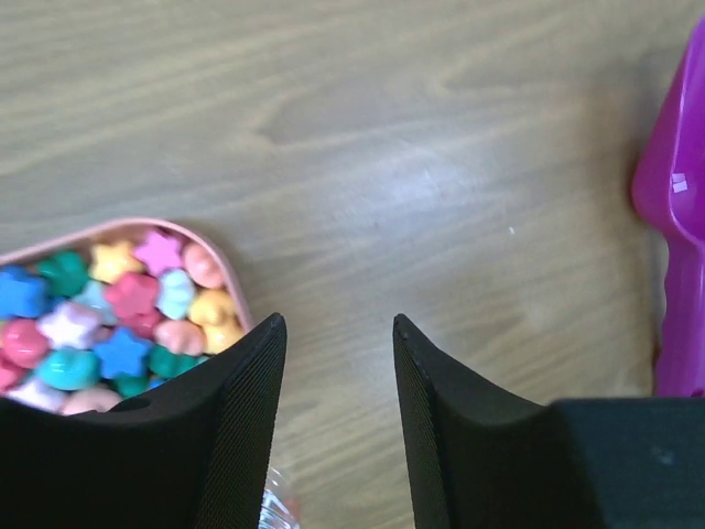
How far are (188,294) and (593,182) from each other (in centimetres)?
24.6

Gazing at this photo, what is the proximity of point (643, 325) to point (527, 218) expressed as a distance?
11.2cm

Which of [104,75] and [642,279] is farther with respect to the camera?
[642,279]

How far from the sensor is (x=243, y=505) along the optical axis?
0.304 ft

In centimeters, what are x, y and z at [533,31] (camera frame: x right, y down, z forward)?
(10.6, -14.1, 25.4)

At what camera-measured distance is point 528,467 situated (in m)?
0.04

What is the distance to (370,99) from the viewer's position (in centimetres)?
23.8

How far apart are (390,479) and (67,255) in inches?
8.40

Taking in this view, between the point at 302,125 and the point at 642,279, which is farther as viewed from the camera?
the point at 642,279

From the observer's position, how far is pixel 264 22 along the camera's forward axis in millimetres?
225

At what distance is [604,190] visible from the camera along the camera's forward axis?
0.27 meters

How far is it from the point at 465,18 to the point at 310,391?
0.23 m

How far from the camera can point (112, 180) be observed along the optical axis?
216mm

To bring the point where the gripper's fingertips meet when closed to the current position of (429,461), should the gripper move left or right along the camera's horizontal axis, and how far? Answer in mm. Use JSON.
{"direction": "right", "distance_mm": 19}

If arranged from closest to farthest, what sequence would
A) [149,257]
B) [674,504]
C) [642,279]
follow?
1. [674,504]
2. [149,257]
3. [642,279]

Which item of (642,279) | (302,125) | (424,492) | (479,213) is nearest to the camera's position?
(424,492)

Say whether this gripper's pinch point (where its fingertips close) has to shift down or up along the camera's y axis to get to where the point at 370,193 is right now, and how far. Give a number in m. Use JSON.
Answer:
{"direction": "up", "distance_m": 0.061}

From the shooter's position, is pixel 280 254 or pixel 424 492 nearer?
pixel 424 492

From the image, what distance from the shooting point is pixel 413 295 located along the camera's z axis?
9.86 inches

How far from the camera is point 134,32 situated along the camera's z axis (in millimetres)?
214

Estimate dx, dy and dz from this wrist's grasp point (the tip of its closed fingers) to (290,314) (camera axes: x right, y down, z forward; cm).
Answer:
(-2.9, 0.6, 8.9)

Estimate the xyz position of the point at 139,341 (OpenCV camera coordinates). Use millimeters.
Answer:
(-100, 33, 198)

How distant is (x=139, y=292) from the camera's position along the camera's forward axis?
0.20m

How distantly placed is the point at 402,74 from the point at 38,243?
0.21 meters

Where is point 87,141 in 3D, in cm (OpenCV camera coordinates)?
(-13.4, -6.4, 21.3)

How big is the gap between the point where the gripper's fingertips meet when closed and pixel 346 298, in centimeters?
9.4

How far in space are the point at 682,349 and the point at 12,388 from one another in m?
0.36
